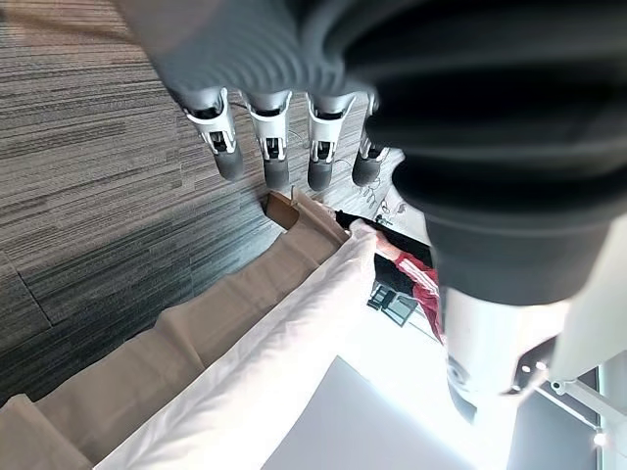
Between the point at (96, 61) and the point at (79, 204), which is further from where the shot was taken?
The point at (79, 204)
What distance separates the point at (56, 46) from the camera? [inches]
Approximately 21.4 in
The point at (234, 454) and the point at (313, 309): which is further from the camera?
The point at (313, 309)
Checking: how far is the point at (112, 123) from my camera right now? [inches]
Approximately 27.0 in
How far off is the point at (26, 149) from whoever took this picture? [inches]
Approximately 23.1 in
What is the Euclidean distance between the point at (79, 204) and the point at (234, 454)? [inches]
Approximately 25.9 in
